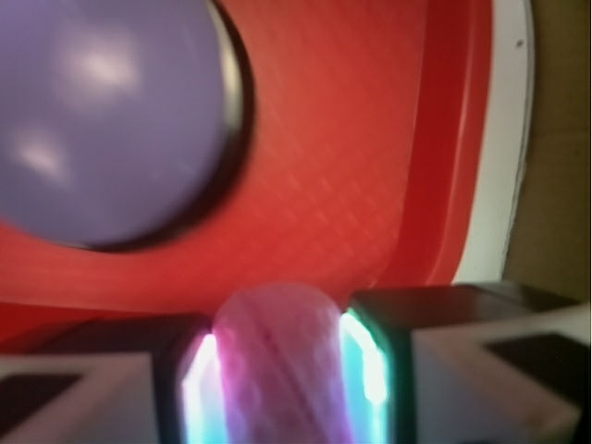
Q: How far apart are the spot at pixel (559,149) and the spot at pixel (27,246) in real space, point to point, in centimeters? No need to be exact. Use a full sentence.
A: Measured point to point, the spot at pixel (559,149) and the spot at pixel (27,246) are 21 cm apart.
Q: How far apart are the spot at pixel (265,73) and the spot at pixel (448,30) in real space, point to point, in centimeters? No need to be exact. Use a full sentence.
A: Measured point to point, the spot at pixel (265,73) and the spot at pixel (448,30) are 7 cm apart.
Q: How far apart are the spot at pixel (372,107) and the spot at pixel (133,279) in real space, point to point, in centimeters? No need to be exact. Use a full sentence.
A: Measured point to point, the spot at pixel (372,107) and the spot at pixel (133,279) are 11 cm apart.
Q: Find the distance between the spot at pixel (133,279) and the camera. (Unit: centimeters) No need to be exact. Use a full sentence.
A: The distance from the camera to the spot at pixel (133,279) is 11 cm.
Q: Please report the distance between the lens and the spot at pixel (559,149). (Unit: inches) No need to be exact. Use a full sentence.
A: From where the picture was taken, the spot at pixel (559,149) is about 5 in away.
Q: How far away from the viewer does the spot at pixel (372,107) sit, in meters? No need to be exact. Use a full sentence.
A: In this image, the depth of the spot at pixel (372,107) is roughly 0.11 m.
